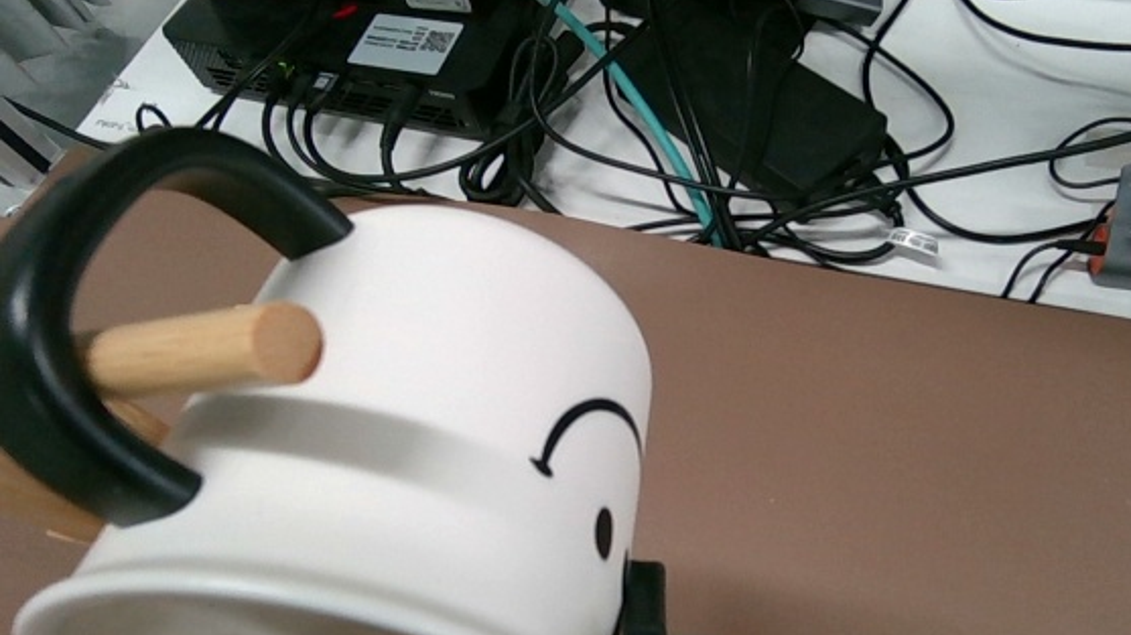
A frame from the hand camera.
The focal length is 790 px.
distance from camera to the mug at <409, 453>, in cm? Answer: 11.2 centimetres.
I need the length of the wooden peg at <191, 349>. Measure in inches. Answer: 1.1 inches.
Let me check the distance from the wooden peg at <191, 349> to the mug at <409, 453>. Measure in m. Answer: 0.031 metres.
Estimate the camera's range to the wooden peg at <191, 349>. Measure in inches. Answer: 3.6 inches.
